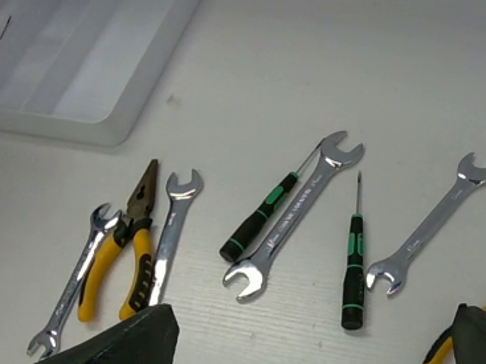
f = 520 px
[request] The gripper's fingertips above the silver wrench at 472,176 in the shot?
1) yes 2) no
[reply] 2
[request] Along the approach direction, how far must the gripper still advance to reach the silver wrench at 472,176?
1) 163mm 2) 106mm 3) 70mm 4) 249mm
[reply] 4
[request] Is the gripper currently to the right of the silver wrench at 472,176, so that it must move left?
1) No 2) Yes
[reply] 1
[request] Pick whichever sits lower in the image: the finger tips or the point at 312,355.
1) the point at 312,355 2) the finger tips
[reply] 1
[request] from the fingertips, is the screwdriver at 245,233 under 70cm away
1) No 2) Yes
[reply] 2
